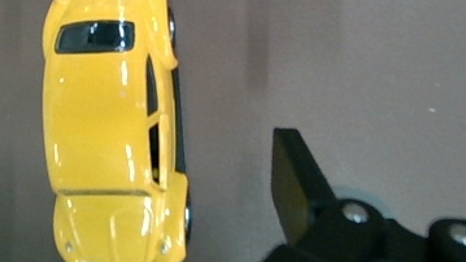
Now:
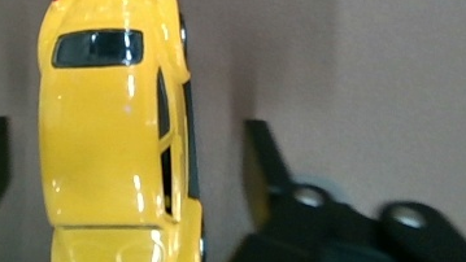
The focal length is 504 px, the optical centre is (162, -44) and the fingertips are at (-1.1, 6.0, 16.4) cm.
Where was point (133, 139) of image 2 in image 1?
[125, 118]
